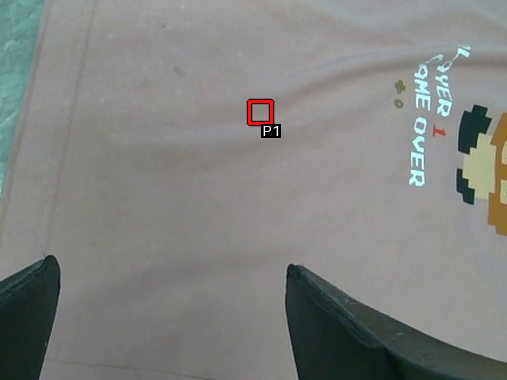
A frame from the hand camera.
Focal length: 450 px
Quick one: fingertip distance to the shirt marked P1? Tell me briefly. Something like 0.200 metres.
